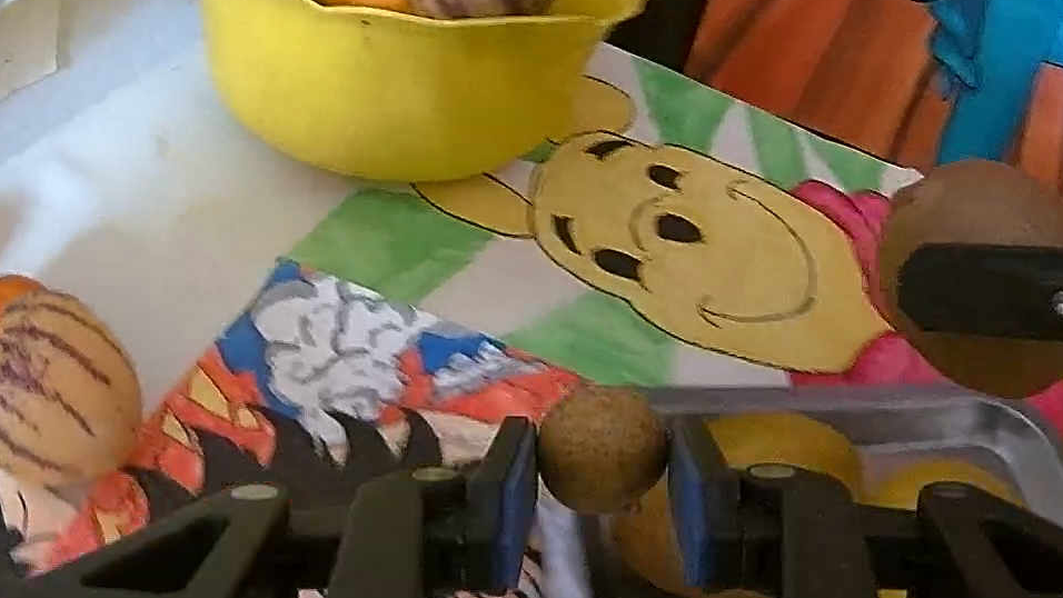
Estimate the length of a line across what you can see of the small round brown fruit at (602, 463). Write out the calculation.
Real size ≈ 2.3 cm
Edge pixels: (602, 386), (602, 515)
Size in the image = 515 − 386 = 129 px
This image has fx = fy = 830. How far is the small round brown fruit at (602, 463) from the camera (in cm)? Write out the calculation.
Distance from the camera = focal length × real size / size in the image = 830 × 2.3 / 129 = 14.8 cm
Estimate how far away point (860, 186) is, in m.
0.450
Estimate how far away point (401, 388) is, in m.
0.262
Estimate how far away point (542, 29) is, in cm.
27.2
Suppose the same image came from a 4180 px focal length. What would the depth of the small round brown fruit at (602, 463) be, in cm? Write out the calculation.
Distance from the camera = focal length × real size / size in the image = 4180 × 2.3 / 129 = 74.5 cm
